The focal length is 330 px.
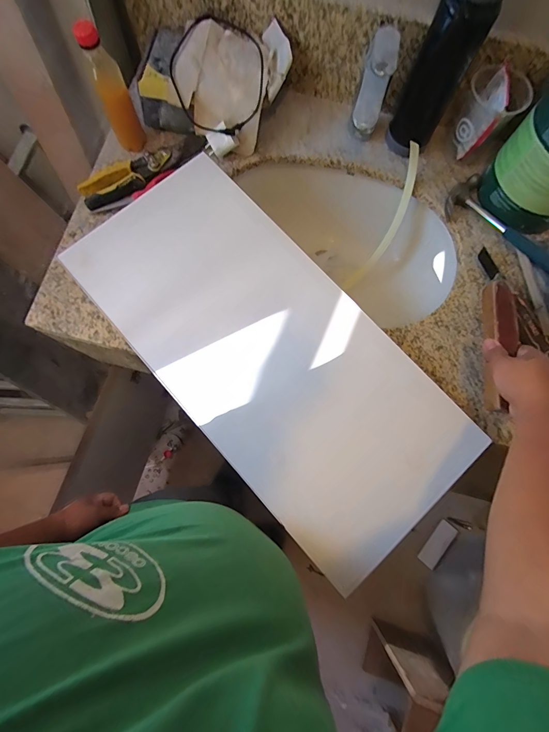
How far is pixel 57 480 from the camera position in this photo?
0.751m

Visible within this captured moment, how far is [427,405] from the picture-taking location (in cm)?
48.7

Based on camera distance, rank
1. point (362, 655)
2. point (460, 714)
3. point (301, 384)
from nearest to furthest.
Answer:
point (460, 714)
point (301, 384)
point (362, 655)

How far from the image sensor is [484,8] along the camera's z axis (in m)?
0.430

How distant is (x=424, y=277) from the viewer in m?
0.704

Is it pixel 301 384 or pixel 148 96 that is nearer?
pixel 301 384

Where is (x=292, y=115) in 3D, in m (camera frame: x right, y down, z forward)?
(0.034, -0.480, 0.635)

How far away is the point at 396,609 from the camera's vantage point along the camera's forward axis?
1212 mm

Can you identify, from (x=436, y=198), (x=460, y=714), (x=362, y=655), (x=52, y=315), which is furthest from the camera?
(x=362, y=655)

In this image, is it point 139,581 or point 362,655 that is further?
point 362,655

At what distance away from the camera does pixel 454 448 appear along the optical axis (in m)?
0.476

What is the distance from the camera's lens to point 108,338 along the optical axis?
54.3cm

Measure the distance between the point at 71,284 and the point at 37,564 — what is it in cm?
48.1

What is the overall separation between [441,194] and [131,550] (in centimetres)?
73.1

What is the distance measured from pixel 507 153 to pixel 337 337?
42.4cm

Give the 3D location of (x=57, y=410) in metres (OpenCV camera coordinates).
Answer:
(-0.854, 0.176, 1.300)

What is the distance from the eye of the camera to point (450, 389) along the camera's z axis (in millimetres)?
541

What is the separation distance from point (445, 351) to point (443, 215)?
26.8 centimetres

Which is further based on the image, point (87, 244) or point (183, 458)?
point (183, 458)

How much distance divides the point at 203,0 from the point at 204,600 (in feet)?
2.750

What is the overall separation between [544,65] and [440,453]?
0.630 m

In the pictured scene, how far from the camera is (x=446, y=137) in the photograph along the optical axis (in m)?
0.646

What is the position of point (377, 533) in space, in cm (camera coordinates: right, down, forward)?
(14.3, 23.2, 46.0)
